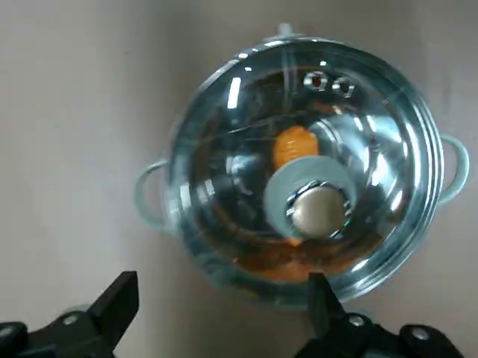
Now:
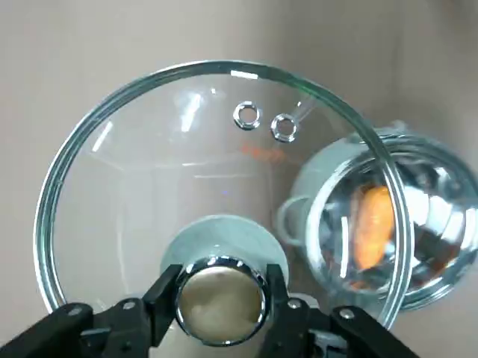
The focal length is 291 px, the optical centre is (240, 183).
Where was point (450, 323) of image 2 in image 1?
[430, 293]
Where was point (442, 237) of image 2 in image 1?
[384, 187]
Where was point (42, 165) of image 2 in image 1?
out of view
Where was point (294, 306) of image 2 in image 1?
on the gripper
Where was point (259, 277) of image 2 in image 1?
moved
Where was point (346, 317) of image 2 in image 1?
on the gripper
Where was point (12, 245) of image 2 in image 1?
out of view
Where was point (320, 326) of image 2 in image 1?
on the gripper
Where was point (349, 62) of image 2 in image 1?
out of view
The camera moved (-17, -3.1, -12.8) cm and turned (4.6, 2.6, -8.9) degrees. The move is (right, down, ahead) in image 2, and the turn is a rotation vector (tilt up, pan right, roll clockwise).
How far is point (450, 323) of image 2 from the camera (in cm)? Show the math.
Match in image 1: (430, 293)
Lens distortion: small
Without the rotation = (430, 293) rotated by (-4.6, -2.6, 8.9) degrees = (397, 345)
Shift in x = 397 − 450 = -53 px
Pixels from centre = 397 − 240 = 157 px
Depth = (focal length × move right − pixels from centre × move ahead) / shift = (291 × (-17) − 157 × (-12.8)) / (-53) = (-4947 − (-2009.6)) / (-53) = -2937.4 / (-53) = 55.4 cm
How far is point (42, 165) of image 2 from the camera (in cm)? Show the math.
Match in image 1: out of view, so can't triangulate
Depth ≈ 48.8 cm
